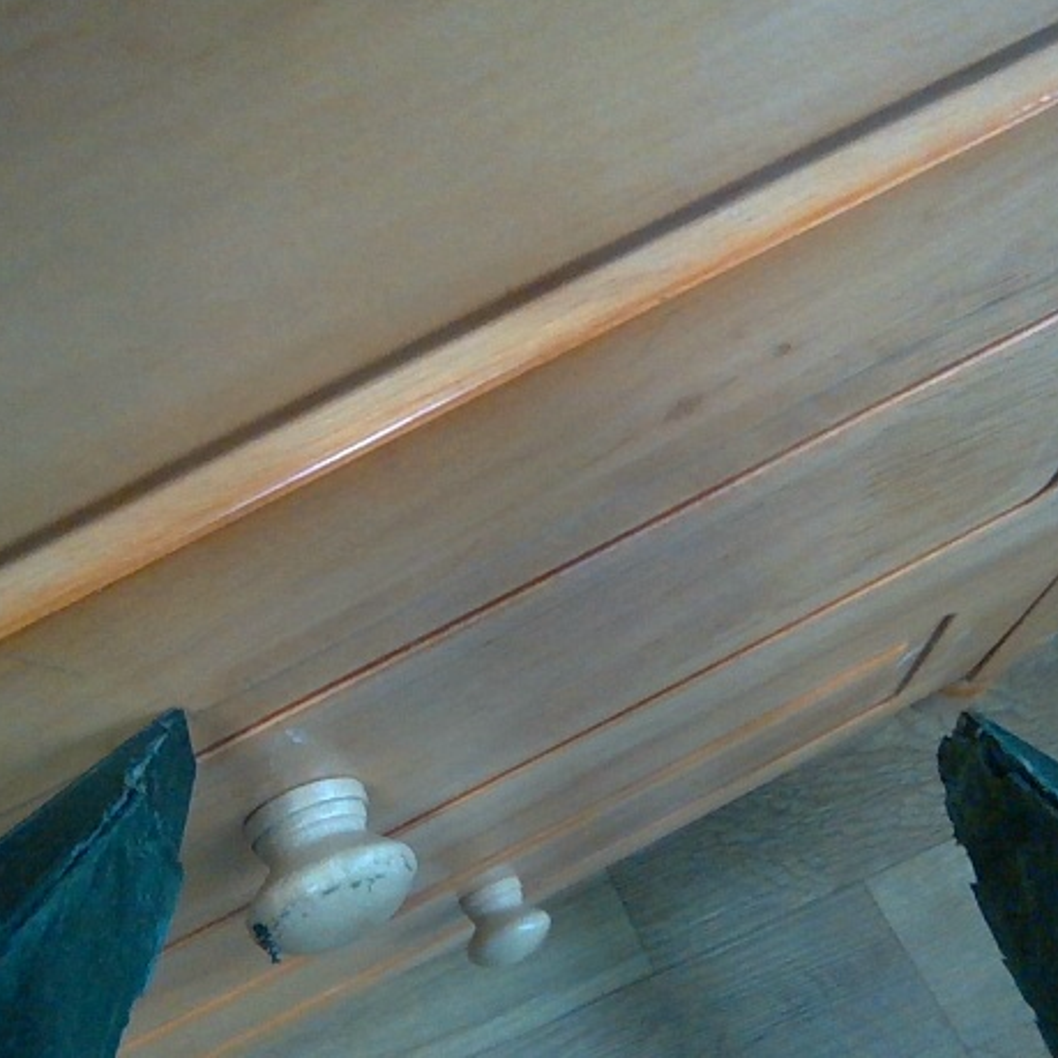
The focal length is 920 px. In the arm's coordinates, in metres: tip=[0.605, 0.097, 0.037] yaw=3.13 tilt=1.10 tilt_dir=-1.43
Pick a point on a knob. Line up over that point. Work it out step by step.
Knob: pixel (337, 883)
Spot straight below the gripper: (710, 986)
Gap right in the image: about -0.034 m
Gap up in the image: about -0.011 m (measured parallel to the ground, though from here the point appears above the landing spot)
Image right, in the arm's axes = (cos(yaw), sin(yaw)) = (cos(3.13), sin(3.13)) = (-1.000, 0.012)
Image up, in the arm's axes = (-sin(yaw), cos(yaw)) = (-0.012, -1.000)
Move = gap right * image right + gap up * image up = -0.034 * (-1.000, 0.012) + (-0.011) * (-0.012, -1.000) = (0.034, 0.011) m
Target = tip + move = (0.605, 0.097) + (0.034, 0.011) = (0.639, 0.108) m
Length of the move = sqrt(0.034^2 + 0.011^2) = 0.036 m
Lined up already (within 0.02 m)? 0.036 >= 0.02, so no
